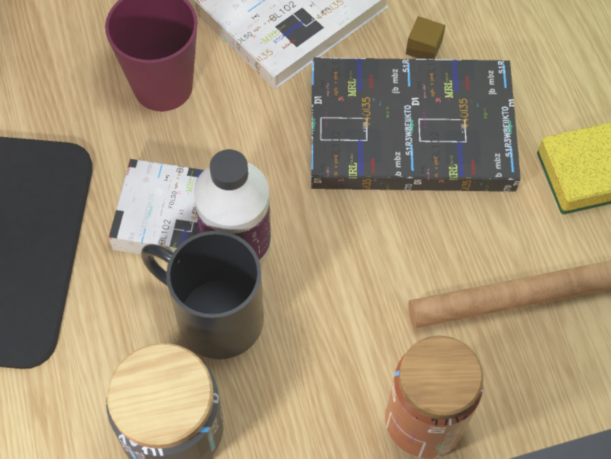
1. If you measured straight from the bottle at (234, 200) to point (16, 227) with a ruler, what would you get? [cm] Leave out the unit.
23
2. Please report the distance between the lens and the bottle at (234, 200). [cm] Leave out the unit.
86
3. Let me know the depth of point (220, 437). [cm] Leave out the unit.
88
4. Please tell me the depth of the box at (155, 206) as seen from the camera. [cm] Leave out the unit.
95
